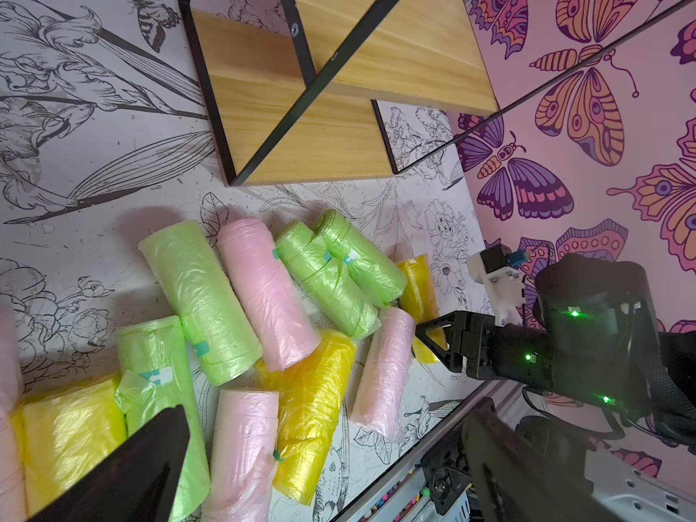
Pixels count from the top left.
If a sheet were pulled sideways across the picture so it covered the pink roll at (261, 281) before the lime green roll at (378, 277), which side would it come from, left or right? Left.
If this photo were mirrored top-to-bottom, would the lime green roll at (378, 277) appear on the right or left of the pink roll at (261, 281)? Right.
